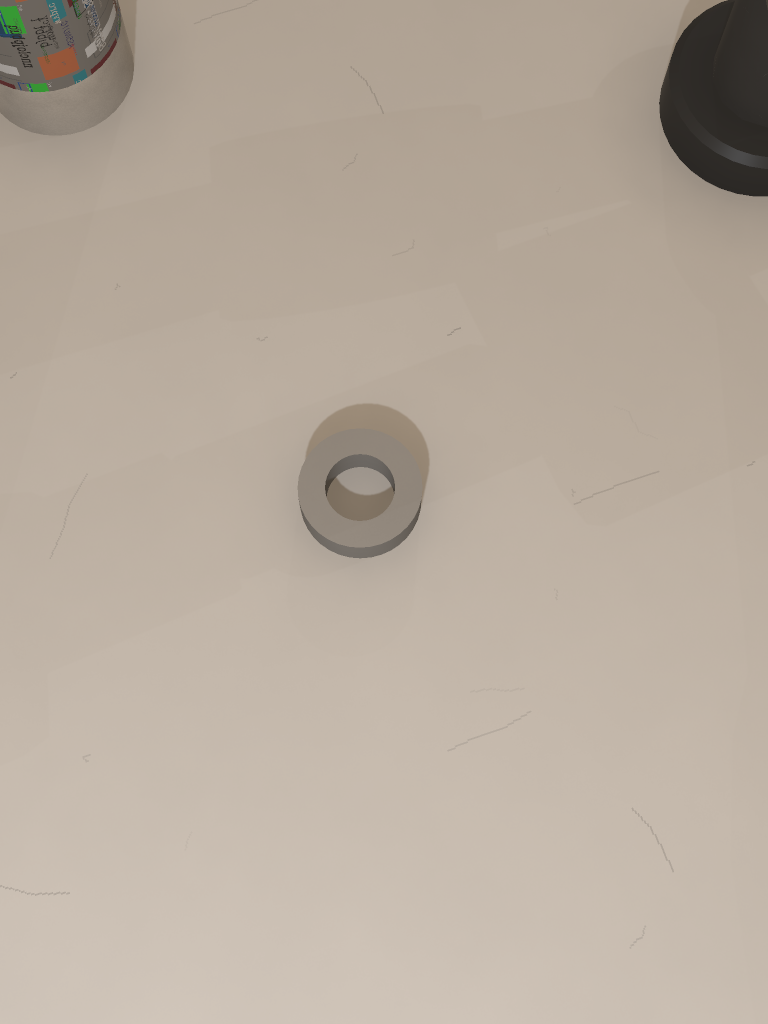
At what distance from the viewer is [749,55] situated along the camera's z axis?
684mm

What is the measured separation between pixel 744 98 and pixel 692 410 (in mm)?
148

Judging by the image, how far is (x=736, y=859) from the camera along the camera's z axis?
660mm

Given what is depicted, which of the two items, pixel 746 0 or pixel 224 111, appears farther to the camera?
pixel 224 111

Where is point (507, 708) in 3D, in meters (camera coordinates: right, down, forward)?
(0.056, 0.088, 0.679)

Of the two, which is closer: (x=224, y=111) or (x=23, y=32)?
(x=23, y=32)

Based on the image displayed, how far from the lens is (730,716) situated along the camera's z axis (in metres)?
0.678

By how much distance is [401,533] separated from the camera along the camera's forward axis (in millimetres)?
684

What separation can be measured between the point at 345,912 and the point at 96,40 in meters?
0.416

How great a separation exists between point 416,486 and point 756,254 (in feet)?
0.693

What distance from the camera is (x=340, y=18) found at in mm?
780

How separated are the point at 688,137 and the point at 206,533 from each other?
0.302m

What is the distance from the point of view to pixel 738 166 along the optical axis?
725 millimetres

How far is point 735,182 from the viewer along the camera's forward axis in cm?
73.9

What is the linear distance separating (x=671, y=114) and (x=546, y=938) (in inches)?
15.57

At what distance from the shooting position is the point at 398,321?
73.2 centimetres

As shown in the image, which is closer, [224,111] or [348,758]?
[348,758]

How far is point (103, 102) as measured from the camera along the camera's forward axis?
2.463ft

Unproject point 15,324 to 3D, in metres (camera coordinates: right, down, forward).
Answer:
(-0.179, -0.091, 0.732)

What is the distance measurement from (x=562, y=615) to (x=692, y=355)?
0.475ft

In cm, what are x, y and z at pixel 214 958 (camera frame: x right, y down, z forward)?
(-7.3, 19.2, 64.8)
